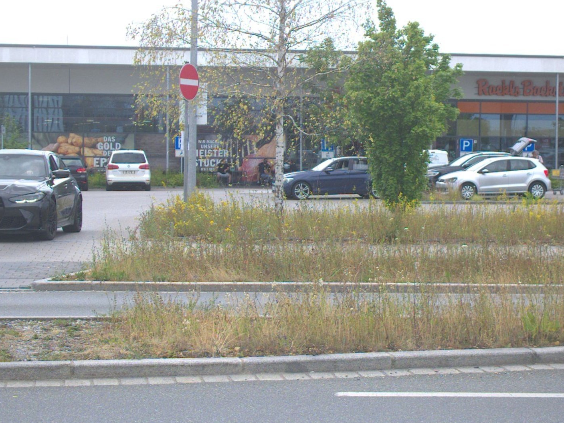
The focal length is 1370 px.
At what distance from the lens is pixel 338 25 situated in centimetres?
2250

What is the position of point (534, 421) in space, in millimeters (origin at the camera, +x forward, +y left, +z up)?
(7893, -1449, -1194)

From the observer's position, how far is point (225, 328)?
409 inches

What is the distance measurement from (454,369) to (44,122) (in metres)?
60.1

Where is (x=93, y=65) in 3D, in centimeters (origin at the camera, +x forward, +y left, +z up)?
(6787, 932, 716)

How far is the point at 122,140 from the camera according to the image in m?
68.5

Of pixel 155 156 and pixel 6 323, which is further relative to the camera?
pixel 155 156

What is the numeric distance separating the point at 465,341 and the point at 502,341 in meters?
0.27

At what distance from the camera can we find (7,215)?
2062cm

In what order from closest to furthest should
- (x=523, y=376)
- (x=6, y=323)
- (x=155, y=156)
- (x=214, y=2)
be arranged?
(x=523, y=376) < (x=6, y=323) < (x=214, y=2) < (x=155, y=156)

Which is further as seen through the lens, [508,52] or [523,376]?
[508,52]

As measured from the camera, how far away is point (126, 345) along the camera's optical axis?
9758 millimetres

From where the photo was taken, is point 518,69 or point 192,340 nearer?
point 192,340

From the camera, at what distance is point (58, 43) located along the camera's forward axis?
63286 mm

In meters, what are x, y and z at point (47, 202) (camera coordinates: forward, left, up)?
(20.90, 3.57, 0.14)

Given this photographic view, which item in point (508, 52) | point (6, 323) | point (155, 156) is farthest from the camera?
point (508, 52)

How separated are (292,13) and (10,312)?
12.1 m

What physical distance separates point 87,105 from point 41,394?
199 feet

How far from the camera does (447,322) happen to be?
33.2 ft

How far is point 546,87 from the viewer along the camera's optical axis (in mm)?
71611

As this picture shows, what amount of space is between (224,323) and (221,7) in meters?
14.3

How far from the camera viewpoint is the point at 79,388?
8711 mm

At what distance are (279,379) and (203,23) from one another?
1470 cm
